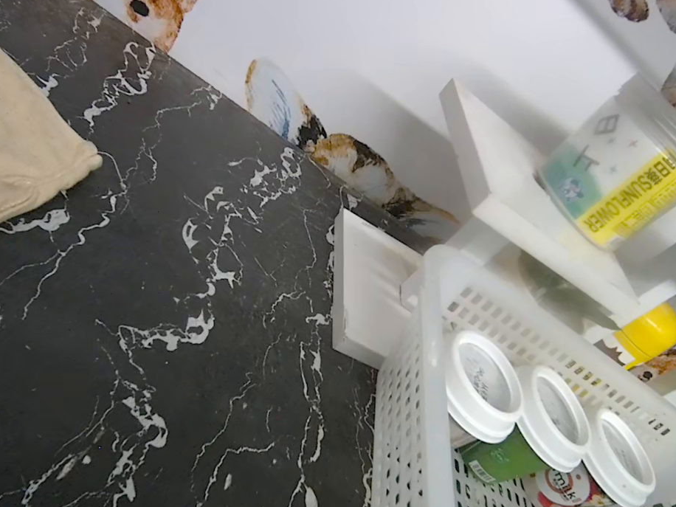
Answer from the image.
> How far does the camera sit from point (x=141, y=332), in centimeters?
about 28.7 cm
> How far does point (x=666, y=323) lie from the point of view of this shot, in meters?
about 0.469 m
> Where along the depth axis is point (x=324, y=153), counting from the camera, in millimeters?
about 556 mm
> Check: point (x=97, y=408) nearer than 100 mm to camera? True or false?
false
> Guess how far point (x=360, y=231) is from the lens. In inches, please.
about 18.7 in
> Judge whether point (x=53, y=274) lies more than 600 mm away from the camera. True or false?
false
